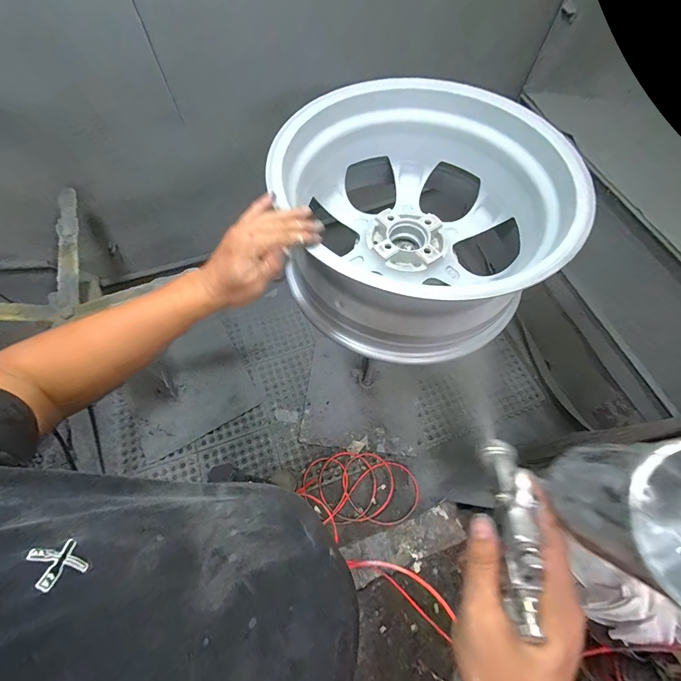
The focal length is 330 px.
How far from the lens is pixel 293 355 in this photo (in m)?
1.541

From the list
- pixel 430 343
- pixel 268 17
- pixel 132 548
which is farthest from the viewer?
pixel 268 17

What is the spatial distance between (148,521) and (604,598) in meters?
0.831

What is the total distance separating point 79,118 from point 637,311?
5.854 feet

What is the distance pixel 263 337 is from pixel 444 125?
1199 millimetres

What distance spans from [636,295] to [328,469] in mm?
1299

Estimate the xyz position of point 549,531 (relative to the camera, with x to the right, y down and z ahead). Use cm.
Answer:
(14.2, 13.0, 22.2)

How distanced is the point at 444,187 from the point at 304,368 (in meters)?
1.020

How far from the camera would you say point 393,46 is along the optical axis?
1024 millimetres

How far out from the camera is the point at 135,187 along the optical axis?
3.384 feet

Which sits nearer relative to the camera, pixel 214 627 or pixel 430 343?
pixel 214 627

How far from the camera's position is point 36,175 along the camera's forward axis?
0.884 metres

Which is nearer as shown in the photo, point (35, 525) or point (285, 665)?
point (35, 525)

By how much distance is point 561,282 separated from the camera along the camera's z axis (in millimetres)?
1377

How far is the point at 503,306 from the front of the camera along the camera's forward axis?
52.5 cm

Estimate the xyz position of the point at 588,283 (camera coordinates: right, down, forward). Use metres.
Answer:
(0.973, -0.223, 1.277)

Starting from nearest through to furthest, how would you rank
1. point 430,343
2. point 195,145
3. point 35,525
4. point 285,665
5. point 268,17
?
point 35,525, point 285,665, point 430,343, point 268,17, point 195,145

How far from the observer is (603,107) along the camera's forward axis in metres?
1.128

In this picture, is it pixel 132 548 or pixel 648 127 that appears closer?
pixel 132 548

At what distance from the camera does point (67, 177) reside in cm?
92.3

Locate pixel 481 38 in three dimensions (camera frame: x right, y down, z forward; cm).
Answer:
(45.2, -96.7, 104.3)

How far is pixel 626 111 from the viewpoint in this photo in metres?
1.109

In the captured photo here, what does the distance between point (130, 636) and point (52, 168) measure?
3.805 feet
